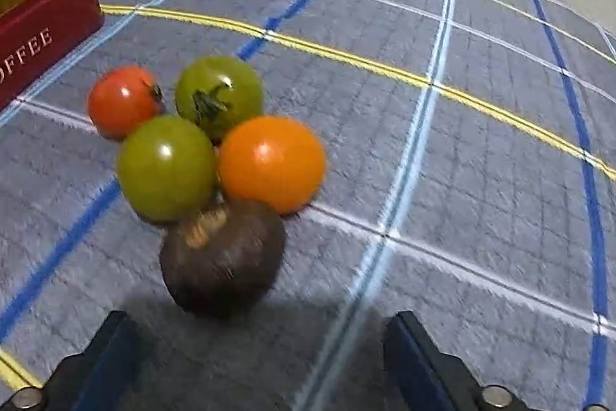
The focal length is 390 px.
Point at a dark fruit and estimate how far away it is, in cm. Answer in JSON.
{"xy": [222, 258], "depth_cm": 10.5}
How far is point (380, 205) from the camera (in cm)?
15.0
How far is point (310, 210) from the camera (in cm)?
14.8
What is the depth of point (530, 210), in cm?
14.8
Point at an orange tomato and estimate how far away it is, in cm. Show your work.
Location: (271, 160)
Endpoints: (222, 143), (323, 180)
Span in pixels = sqrt((323 - 222)^2 + (180 - 143)^2) = 108 px
Physical span ≈ 3.7 cm
Distance = focal length * physical span / span in pixels = 390 * 3.7 / 108 = 13.4 cm
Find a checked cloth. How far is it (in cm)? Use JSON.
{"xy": [488, 225], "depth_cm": 14.3}
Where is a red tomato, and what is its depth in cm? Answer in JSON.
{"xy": [125, 100], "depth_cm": 15.4}
